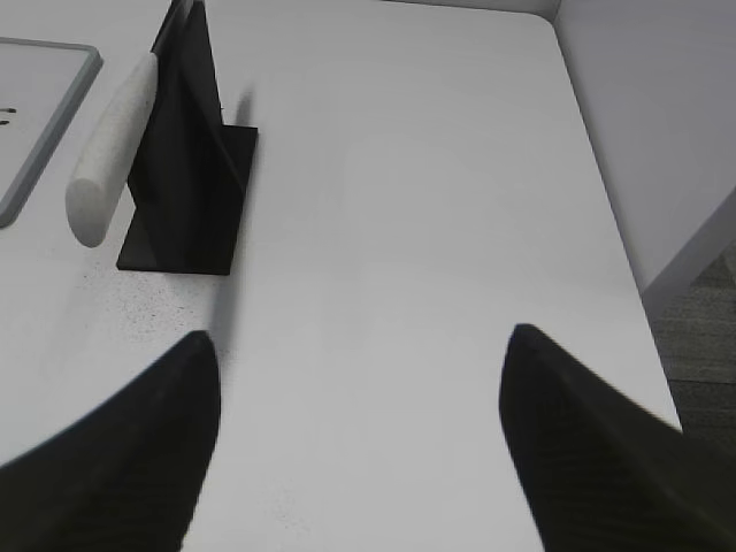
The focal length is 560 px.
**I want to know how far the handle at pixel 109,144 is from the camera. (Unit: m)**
Somewhere near 0.272 m.

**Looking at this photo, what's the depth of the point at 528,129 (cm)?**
It's 53.0 cm away.

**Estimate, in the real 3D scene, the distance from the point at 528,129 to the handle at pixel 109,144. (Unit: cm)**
They're about 38.1 cm apart.

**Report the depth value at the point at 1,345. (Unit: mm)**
It's 362 mm away.

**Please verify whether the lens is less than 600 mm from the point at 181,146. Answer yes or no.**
Yes

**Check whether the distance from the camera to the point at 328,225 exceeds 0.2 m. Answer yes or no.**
Yes

